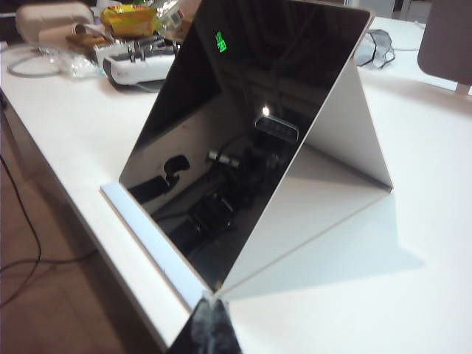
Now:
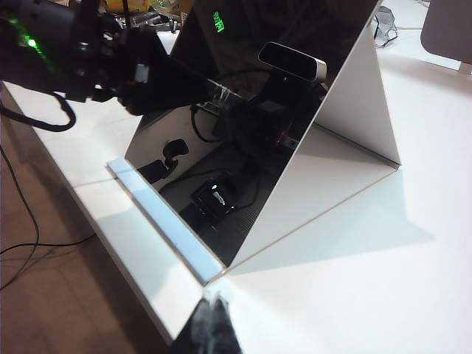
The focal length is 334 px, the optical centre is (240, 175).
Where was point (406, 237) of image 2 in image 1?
[397, 262]
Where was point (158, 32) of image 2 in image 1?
[163, 56]
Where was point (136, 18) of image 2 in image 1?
[141, 42]
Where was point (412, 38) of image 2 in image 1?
[409, 60]
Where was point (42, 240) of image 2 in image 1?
[43, 256]
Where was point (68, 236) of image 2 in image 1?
[69, 253]
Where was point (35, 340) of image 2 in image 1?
out of view
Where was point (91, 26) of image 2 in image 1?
moved
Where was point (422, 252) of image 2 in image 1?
[412, 279]
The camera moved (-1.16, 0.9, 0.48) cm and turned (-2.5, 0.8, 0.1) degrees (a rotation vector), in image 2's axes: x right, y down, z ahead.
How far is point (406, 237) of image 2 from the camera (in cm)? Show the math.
Same point in image 1: (397, 262)
Lens distortion: small
Without the rotation = (397, 262) rotated by (2.5, -0.8, -0.1) degrees = (390, 246)
Disparity in x = 390 - 406 = -16 px
Pixels from centre = 390 - 240 = 150 px
Depth = (focal length · move right - pixels from centre · move ahead) / disparity = (334 · (-1.16) - 150 · 0.48) / (-16) = (-387.44 - 72) / (-16) = -459.44 / (-16) = 28.7 cm
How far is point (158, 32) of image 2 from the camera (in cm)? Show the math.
Same point in image 1: (163, 56)
Lens distortion: small
Without the rotation = (163, 56) rotated by (2.5, -0.8, -0.1) degrees = (157, 39)
Disparity in y = 39 - 32 = 7 px, too small to triangulate
Estimated depth ≈ 64.7 cm
